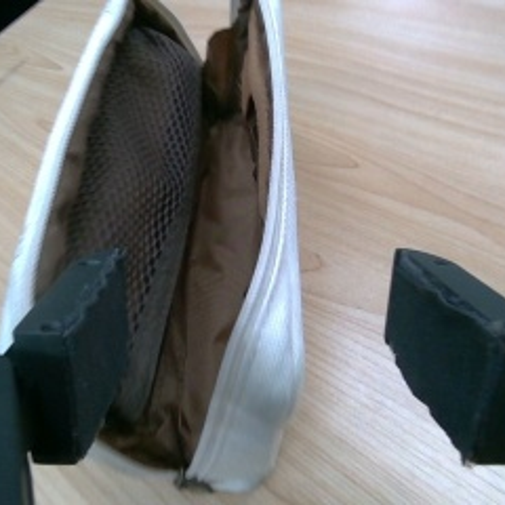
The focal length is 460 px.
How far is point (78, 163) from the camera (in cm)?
14.5
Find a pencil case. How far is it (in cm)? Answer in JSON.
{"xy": [167, 177], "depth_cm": 19.4}
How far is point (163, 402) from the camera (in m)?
0.156
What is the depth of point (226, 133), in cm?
27.0
